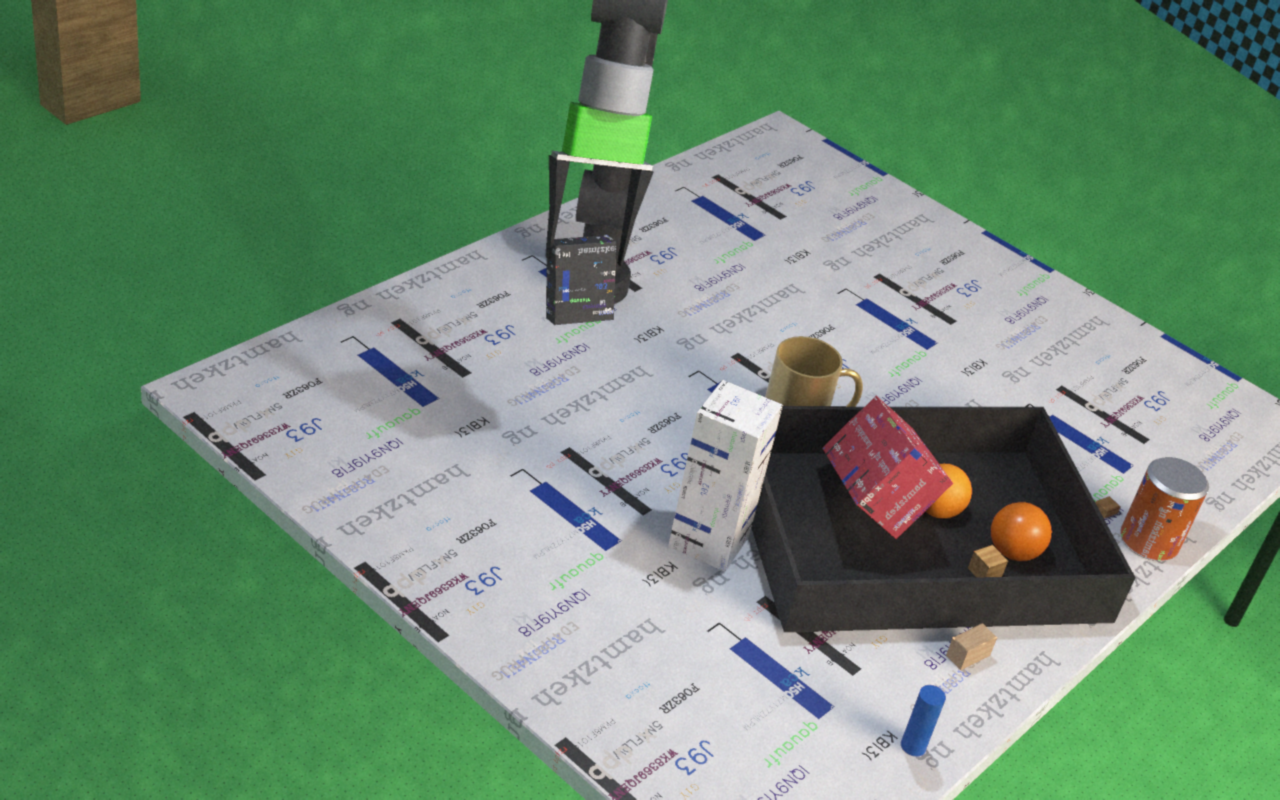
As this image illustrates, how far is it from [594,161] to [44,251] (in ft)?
6.07

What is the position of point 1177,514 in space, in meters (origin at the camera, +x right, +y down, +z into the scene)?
(0.635, 0.135, 2.004)

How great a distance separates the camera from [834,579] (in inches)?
76.66

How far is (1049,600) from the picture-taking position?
1916 millimetres

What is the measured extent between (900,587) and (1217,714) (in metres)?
1.21

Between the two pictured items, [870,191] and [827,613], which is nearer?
[827,613]

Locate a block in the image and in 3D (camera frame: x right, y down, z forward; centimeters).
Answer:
(1108, 506), at (58.0, 13.2, 210.3)

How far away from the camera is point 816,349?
6.966 feet

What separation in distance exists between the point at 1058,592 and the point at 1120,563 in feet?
0.29

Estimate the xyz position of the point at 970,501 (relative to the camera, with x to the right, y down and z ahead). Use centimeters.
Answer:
(40.7, 12.5, 208.9)

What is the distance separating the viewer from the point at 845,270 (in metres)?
2.45

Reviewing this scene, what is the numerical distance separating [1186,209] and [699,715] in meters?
2.78

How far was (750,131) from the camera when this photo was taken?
107.30 inches

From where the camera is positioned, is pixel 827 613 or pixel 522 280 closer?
pixel 827 613

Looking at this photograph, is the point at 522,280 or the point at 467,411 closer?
the point at 467,411

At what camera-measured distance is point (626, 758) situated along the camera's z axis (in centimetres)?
170.7

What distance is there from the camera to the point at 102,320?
319.1 centimetres

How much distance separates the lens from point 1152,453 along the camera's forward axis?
2222mm
